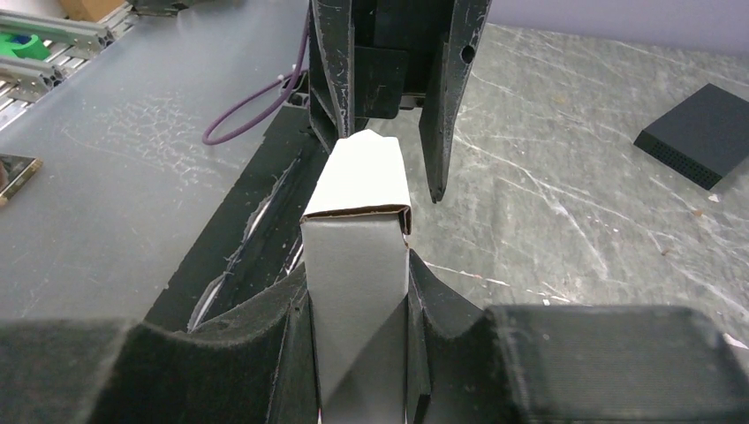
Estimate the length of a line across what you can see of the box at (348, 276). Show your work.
Actual size: about 2.5 cm
Edge pixels: (306, 276), (407, 276)
Size in the image = 407 - 306 = 101 px
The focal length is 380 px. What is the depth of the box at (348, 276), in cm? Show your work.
Depth = focal length * actual size / size in the image = 380 * 2.5 / 101 = 9.4 cm
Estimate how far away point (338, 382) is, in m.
0.10
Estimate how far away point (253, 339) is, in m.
0.06
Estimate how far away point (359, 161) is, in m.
0.12
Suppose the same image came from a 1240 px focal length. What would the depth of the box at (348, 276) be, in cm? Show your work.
Depth = focal length * actual size / size in the image = 1240 * 2.5 / 101 = 30.7 cm
